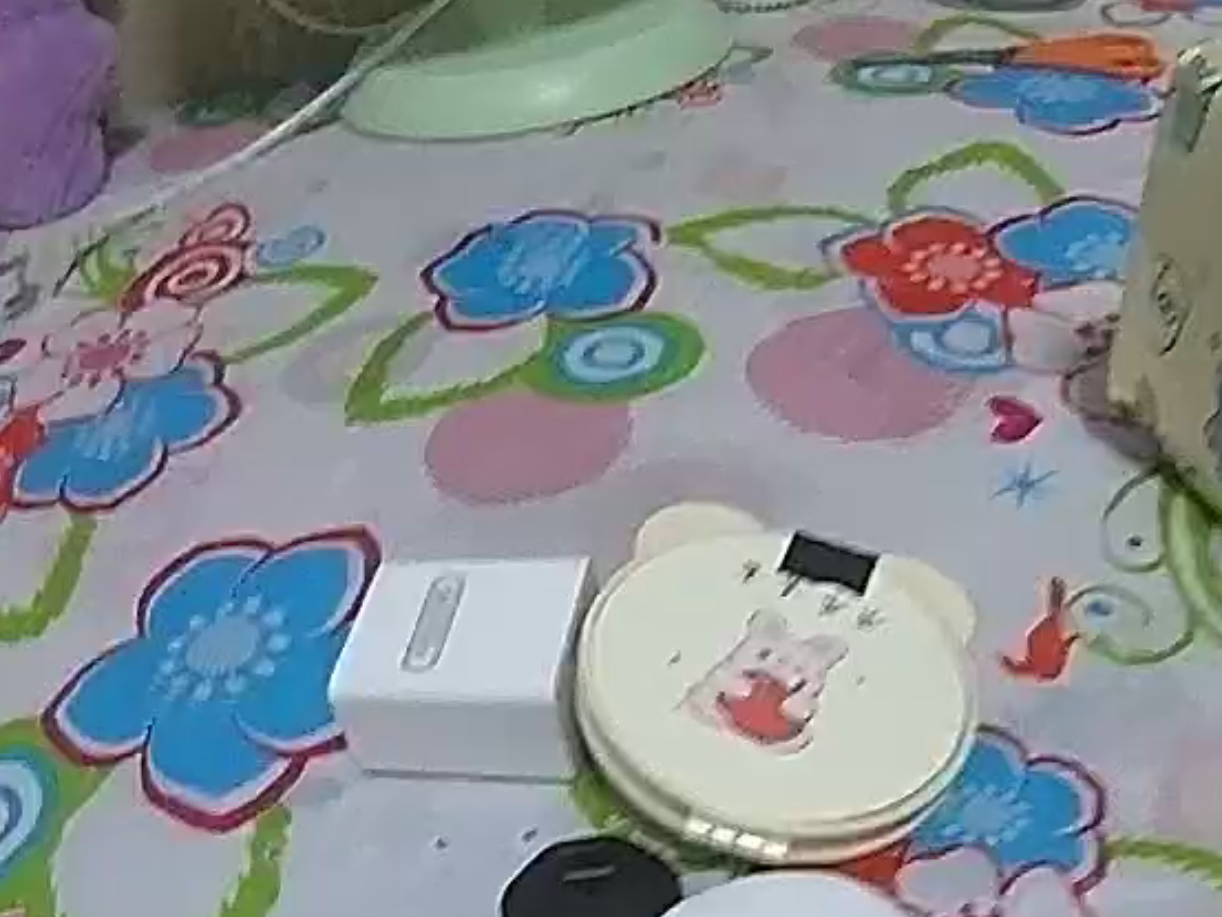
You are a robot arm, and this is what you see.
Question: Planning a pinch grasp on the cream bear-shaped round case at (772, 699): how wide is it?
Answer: 2.8 in

